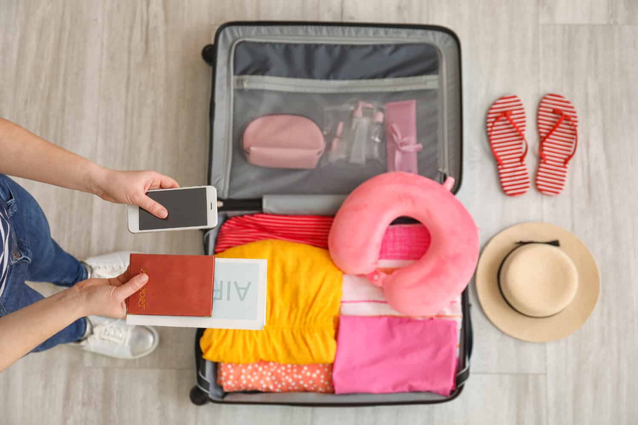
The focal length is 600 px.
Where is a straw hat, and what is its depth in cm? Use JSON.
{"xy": [537, 282], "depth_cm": 141.3}
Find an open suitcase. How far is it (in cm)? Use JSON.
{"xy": [317, 98], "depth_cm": 143.7}
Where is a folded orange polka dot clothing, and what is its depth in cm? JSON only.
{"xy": [275, 378], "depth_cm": 134.8}
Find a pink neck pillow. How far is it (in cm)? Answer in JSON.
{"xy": [437, 258], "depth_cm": 129.8}
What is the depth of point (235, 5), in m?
1.61
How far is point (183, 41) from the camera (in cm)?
160.1
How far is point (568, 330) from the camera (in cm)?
148.0
